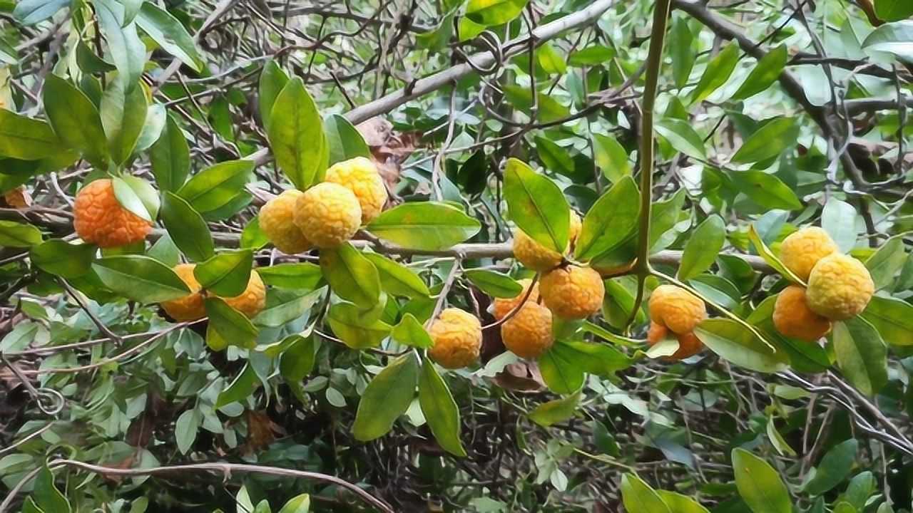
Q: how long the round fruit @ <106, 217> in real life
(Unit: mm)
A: 37 millimeters
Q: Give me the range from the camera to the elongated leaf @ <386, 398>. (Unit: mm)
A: 583 millimeters
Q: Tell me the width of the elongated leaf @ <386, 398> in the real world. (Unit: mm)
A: 24 millimeters
